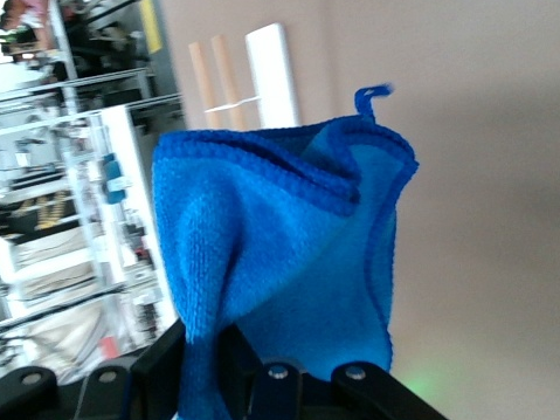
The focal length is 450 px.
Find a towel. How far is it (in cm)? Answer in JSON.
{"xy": [277, 218], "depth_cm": 13.6}
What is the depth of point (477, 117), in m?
0.481
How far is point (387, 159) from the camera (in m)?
0.151
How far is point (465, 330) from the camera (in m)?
0.569
